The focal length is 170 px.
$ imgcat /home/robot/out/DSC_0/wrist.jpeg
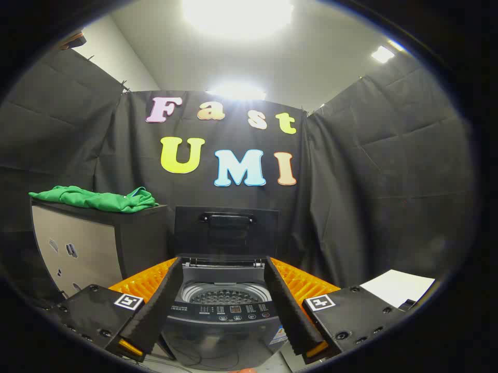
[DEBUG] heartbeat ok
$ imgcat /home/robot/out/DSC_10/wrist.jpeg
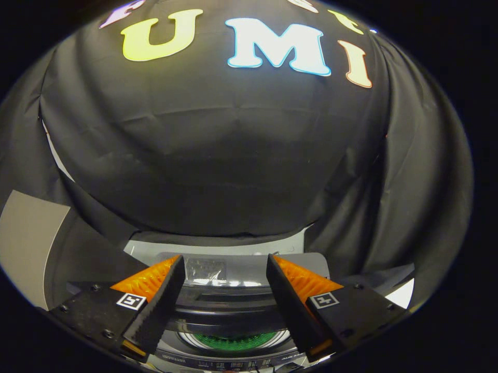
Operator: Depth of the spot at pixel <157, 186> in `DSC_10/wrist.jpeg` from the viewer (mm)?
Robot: ~718mm
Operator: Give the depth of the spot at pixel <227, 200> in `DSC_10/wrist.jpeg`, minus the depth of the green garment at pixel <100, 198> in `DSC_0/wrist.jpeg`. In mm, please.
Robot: 568mm
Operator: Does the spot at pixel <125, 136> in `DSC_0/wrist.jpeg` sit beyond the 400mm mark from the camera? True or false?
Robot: true
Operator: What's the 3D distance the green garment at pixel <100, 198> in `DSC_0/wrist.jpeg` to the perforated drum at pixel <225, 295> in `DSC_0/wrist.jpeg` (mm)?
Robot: ~490mm
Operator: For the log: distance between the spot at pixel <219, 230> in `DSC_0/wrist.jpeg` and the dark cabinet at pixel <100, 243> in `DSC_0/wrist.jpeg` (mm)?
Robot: ~374mm
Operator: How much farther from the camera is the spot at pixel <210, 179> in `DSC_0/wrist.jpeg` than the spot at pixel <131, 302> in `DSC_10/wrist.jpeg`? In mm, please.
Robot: 1092mm
